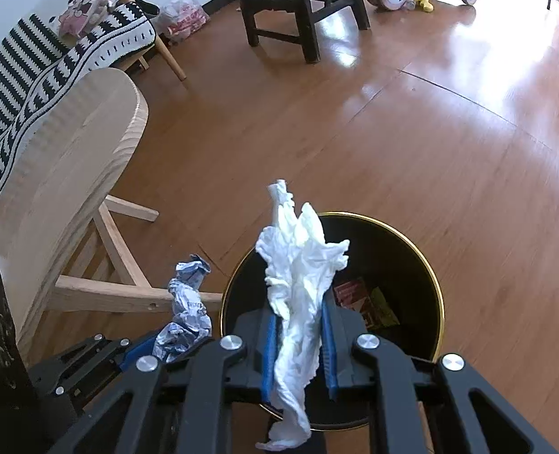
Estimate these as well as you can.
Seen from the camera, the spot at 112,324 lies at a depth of 665 mm.
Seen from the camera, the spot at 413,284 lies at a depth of 292 mm.
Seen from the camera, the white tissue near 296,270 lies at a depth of 114 mm.
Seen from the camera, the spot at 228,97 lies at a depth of 918 mm.
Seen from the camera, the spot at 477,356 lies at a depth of 382 mm.
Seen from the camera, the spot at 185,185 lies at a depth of 785 mm.
